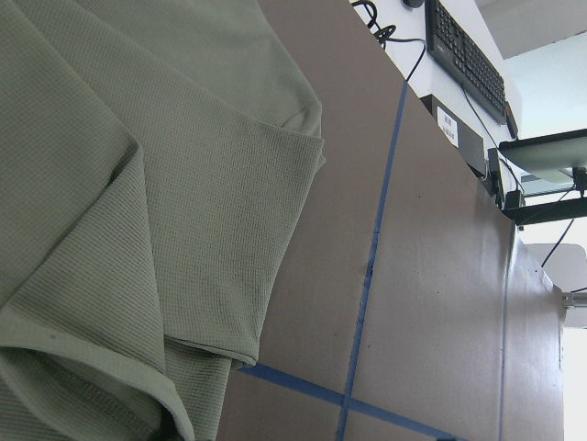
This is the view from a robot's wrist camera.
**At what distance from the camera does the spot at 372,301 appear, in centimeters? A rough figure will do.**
44 cm.

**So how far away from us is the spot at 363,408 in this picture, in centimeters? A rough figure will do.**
41 cm.

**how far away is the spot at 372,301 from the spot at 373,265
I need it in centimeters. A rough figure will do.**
4 cm.

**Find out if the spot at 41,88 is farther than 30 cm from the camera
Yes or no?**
No.

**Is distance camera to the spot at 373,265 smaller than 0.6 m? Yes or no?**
Yes.

